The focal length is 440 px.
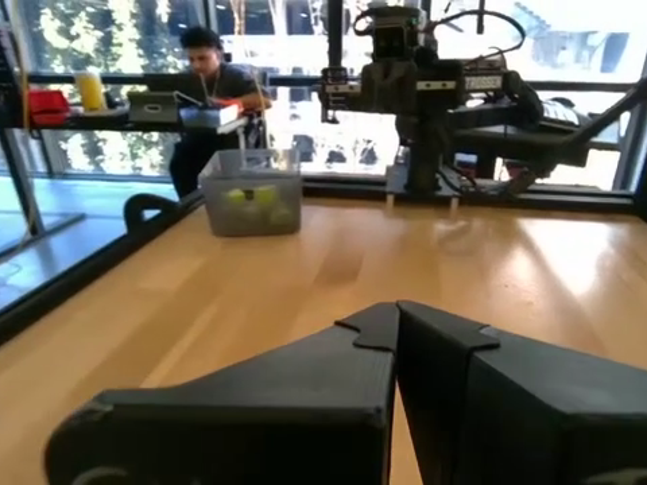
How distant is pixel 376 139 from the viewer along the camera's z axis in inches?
110.43

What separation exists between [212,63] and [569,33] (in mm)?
1957

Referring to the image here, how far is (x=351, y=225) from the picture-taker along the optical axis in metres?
0.633

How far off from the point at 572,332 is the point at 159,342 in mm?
364

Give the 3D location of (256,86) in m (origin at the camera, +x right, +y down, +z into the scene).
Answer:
(-0.326, -0.771, 2.198)

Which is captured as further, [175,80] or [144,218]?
[175,80]

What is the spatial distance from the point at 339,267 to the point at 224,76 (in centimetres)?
197.2

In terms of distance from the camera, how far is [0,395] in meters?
0.337

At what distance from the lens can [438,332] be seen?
8.0 centimetres

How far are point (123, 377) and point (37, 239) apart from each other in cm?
284.5

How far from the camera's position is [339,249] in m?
0.558

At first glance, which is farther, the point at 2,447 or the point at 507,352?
the point at 2,447

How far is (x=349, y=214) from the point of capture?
67.6 centimetres

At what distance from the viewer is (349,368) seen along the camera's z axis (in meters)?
0.060

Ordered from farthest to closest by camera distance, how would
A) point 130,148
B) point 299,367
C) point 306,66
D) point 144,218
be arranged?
1. point 130,148
2. point 306,66
3. point 144,218
4. point 299,367

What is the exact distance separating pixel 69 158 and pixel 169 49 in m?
1.261

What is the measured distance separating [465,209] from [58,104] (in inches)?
80.25

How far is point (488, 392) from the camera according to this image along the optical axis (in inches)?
2.42

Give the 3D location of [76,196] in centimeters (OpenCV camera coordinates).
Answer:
(-189.3, -35.6, 348.7)

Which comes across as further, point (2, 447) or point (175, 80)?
point (175, 80)

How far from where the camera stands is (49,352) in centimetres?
38.4

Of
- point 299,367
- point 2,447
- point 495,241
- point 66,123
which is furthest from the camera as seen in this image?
point 66,123

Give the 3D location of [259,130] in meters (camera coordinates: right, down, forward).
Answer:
(-0.310, -0.553, 2.181)
